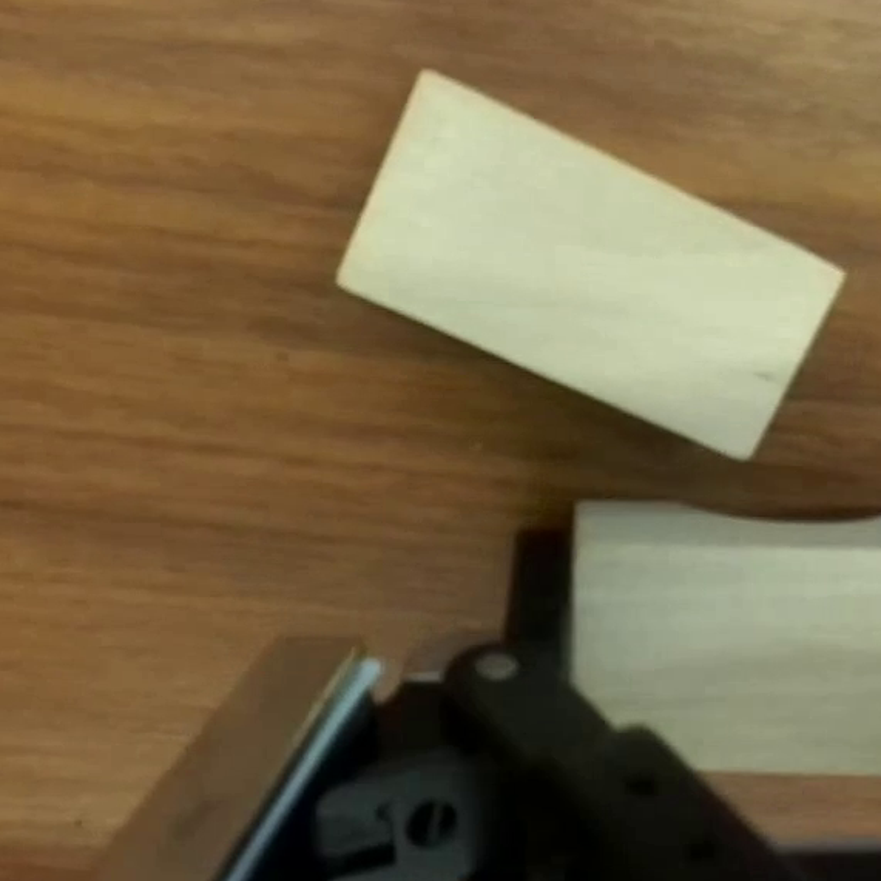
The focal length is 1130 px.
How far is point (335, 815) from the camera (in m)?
0.108
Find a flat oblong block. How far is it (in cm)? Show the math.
Position in the image: (596, 269)
Edges: (376, 174), (797, 371)
Span in pixels = √((797 − 376)² + (371 − 174)²) = 465 px
Real span ≈ 6.2 cm
Distance from the camera = focal length × real span ÷ span in pixels = 1130 × 6.2 ÷ 465 = 15.1 cm
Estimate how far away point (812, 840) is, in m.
0.200
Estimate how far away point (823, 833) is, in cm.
20.0
